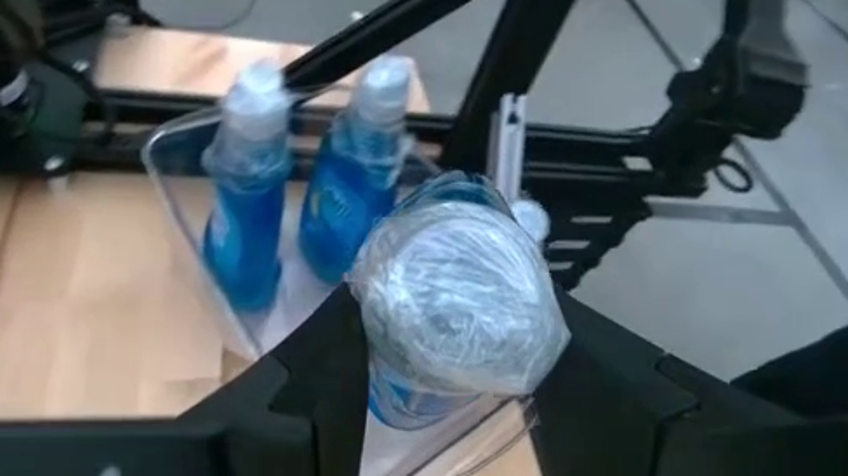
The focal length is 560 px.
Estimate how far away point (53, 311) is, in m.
0.340
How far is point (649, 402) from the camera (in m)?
0.062
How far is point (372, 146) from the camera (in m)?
0.321
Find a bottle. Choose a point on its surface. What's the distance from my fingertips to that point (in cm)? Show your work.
Where the fingertips would meet: pixel (452, 313), depth ≈ 11.0 cm
Bottle: pixel (247, 155), depth ≈ 28.4 cm
Ahead = object depth - fingertip depth = 28.4 - 11.0 = 17.4 cm
Right of the fingertips ≈ -8.7 cm
Down from the fingertips ≈ -4.9 cm
Distance = √(ahead² + right² + down²) = √(17.4² + (-8.7)² + (-4.9)²) = 20.1 cm
